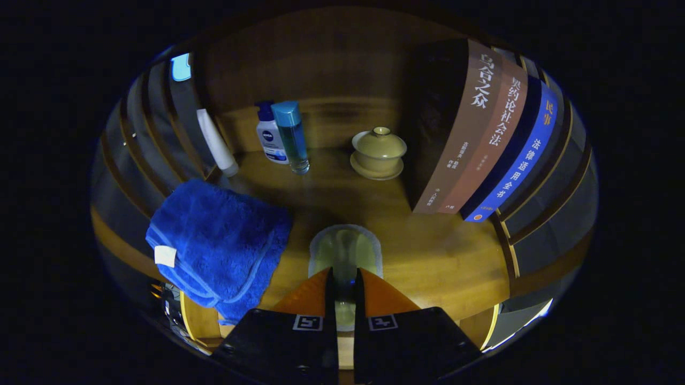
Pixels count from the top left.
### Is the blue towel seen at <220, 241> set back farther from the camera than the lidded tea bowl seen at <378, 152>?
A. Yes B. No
B.

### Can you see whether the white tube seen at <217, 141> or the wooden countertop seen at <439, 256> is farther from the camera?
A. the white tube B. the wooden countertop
A.

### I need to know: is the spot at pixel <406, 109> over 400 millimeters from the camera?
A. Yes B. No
B.

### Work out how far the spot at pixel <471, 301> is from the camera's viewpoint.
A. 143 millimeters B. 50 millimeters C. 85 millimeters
A.

